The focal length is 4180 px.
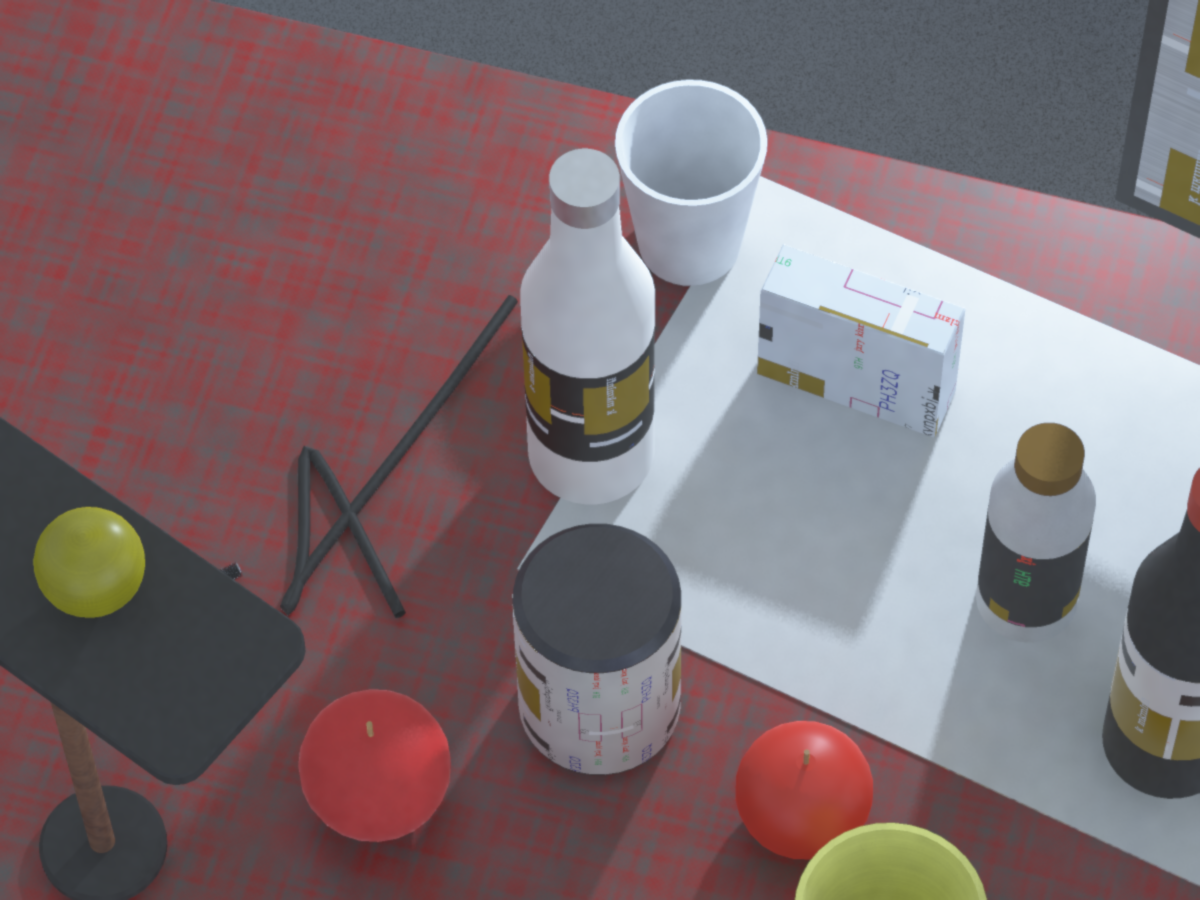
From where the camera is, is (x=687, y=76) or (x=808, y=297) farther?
(x=687, y=76)

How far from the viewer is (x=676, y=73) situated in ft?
10.645

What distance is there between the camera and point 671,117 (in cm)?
200.1

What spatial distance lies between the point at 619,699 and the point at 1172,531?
0.298 meters

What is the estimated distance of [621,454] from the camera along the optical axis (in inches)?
76.27

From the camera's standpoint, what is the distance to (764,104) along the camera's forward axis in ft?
10.594

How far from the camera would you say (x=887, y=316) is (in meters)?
1.932

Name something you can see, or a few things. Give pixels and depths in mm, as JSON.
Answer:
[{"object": "bottle", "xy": [1036, 536], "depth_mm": 1848}]

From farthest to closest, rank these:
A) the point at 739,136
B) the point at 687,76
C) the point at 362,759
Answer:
the point at 687,76 → the point at 739,136 → the point at 362,759

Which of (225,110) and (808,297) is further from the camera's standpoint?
(225,110)

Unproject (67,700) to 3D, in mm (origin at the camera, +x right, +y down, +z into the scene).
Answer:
(-205, 97, 1612)

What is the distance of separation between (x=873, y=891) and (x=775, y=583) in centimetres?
17.7

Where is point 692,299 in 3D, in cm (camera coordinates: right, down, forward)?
(4.5, -7.3, 202.7)

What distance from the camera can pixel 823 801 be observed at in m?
1.836

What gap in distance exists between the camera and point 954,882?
180.6cm

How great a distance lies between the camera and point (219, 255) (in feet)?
6.709

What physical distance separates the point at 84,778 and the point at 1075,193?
153.2cm

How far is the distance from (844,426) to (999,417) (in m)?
0.074
